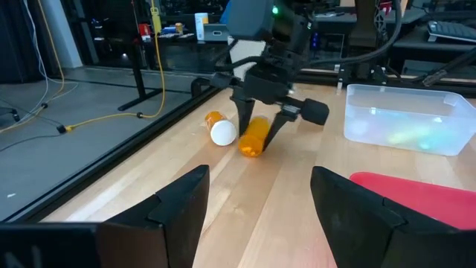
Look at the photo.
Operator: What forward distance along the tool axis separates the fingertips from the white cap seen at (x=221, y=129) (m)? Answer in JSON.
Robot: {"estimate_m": 0.288}
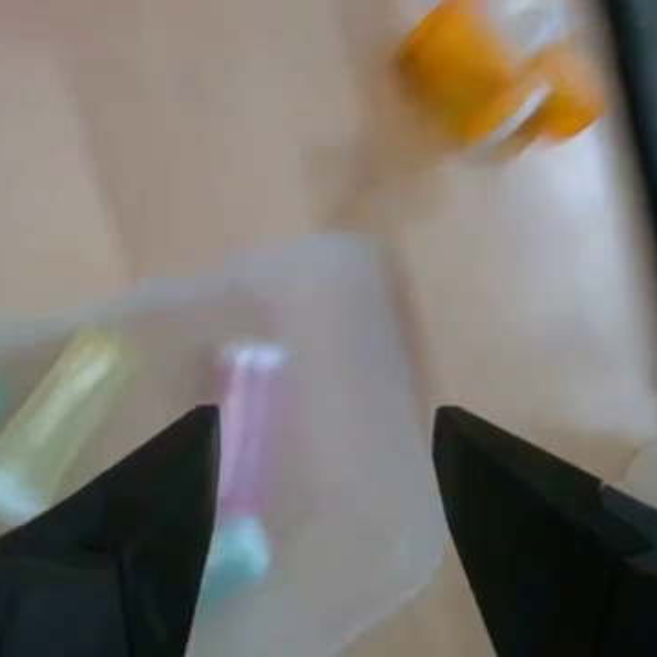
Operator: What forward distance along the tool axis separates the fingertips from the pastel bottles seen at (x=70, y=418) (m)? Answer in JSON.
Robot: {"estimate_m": 0.086}
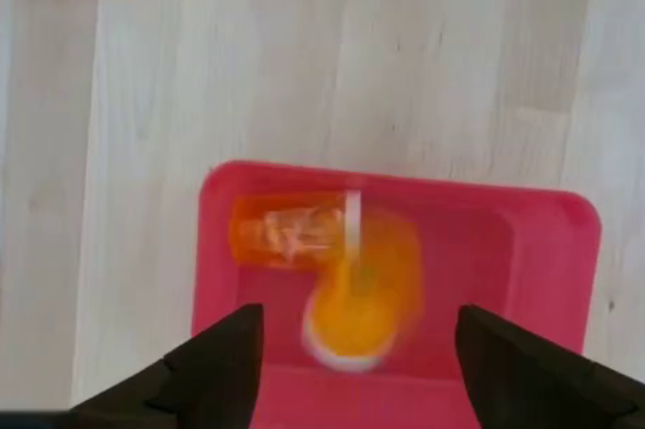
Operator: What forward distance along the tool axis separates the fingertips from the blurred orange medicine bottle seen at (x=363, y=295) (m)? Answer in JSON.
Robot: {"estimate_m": 0.153}
